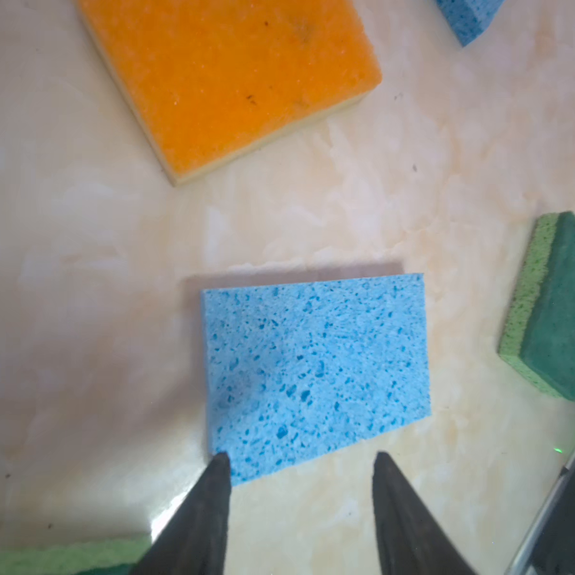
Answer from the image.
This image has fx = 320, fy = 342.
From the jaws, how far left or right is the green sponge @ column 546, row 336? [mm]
right 173mm
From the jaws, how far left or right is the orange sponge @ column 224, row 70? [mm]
left 28mm
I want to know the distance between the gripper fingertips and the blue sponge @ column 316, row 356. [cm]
5.8cm
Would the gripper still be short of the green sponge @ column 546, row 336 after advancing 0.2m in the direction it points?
nope
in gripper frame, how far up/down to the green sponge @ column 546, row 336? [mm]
down 40mm
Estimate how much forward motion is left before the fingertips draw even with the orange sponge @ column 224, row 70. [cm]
8.8cm
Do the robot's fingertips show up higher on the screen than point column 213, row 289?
nope
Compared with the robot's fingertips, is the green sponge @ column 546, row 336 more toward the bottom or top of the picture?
top
